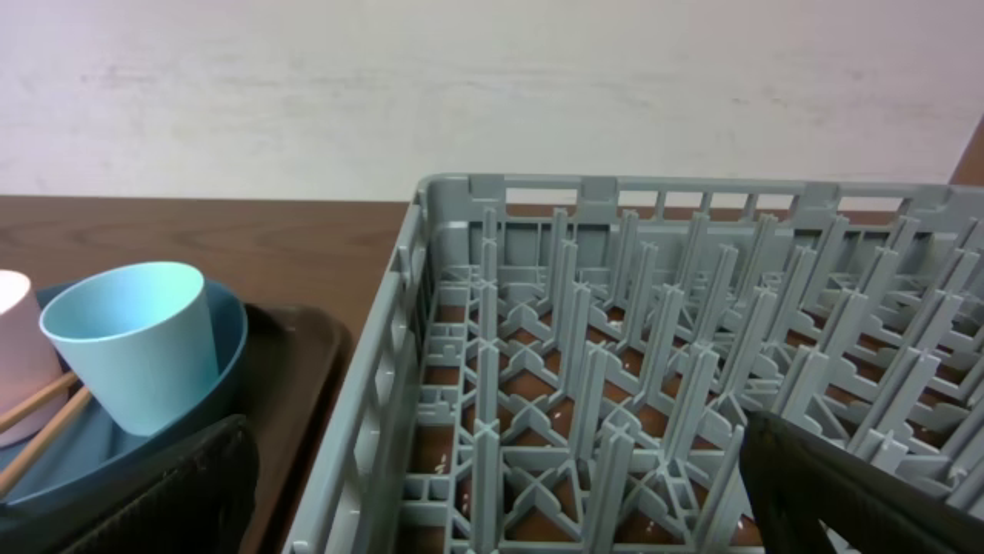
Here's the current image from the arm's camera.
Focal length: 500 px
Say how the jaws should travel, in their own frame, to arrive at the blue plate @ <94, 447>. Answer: 0.229m to the left; 0.139m down; 0.146m forward.
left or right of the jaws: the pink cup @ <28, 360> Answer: Left.
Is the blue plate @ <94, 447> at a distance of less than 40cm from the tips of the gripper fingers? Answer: Yes.
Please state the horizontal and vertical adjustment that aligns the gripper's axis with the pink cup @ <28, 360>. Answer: 0.256m to the left; 0.087m down.
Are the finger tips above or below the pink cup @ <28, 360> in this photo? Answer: Below.
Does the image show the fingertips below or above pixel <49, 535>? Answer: Above.
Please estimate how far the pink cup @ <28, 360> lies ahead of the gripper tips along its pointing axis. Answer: 0.157m.
